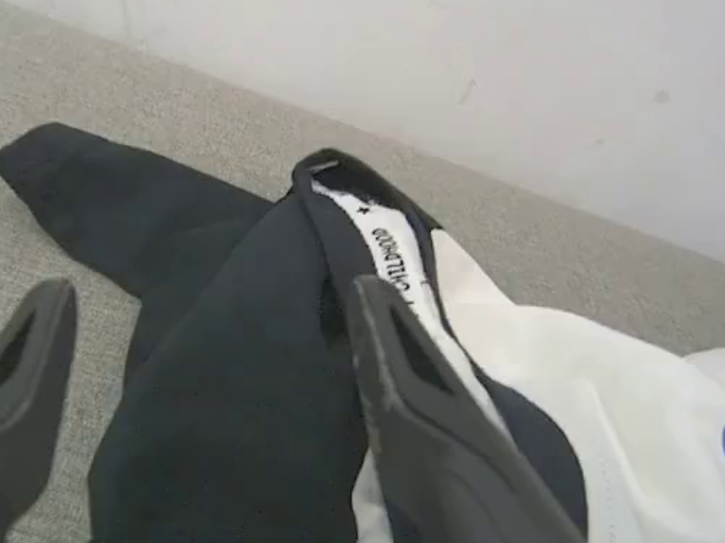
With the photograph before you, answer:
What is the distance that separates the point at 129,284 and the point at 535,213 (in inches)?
10.01

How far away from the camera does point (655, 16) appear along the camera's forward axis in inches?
19.71

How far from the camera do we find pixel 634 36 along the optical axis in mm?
511

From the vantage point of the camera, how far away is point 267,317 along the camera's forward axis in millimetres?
191

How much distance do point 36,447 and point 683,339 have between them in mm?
338

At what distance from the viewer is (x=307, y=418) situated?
0.18 metres

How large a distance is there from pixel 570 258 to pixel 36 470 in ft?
1.11

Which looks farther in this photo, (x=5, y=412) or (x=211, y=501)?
(x=211, y=501)

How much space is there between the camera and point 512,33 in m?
0.51

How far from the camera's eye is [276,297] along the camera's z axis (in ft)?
0.64

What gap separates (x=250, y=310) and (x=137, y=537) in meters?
0.06

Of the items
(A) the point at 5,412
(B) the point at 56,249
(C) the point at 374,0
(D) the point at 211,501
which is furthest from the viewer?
(C) the point at 374,0

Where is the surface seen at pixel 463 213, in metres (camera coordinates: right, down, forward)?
(0.051, -0.030, 0.382)

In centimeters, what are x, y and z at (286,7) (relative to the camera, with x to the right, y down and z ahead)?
(-5.5, -19.1, 50.1)

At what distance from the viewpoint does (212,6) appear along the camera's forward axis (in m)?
0.50

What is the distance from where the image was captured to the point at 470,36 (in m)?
0.51

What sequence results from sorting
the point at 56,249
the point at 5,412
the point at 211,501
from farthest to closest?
the point at 56,249, the point at 211,501, the point at 5,412

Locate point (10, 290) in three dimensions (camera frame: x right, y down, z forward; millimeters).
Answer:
(-112, 7, 214)

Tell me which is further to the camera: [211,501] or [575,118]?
[575,118]

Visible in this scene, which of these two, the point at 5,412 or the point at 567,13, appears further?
the point at 567,13

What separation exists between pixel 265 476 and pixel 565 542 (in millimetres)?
116

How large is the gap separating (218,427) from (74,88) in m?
0.22

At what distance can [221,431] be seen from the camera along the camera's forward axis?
0.17 metres
